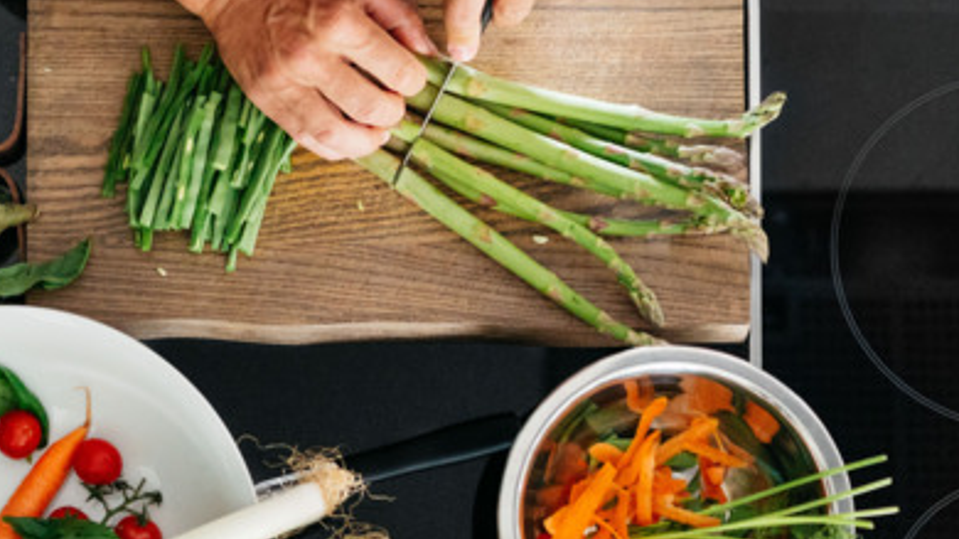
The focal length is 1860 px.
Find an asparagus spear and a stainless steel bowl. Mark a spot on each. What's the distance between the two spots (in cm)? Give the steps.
Asparagus spear: pixel (596, 109), depth ~ 104.4 cm
Stainless steel bowl: pixel (527, 513), depth ~ 100.8 cm
Difference across the image ~ 22.4 cm
Depth difference = 104.4 - 100.8 = 3.6 cm
Distance = sqrt(difference across the image**2 + depth difference**2) = sqrt(22.4**2 + 3.6**2) = 22.7 cm
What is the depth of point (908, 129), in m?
1.087
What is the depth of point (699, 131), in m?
1.043
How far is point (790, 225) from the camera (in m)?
1.076
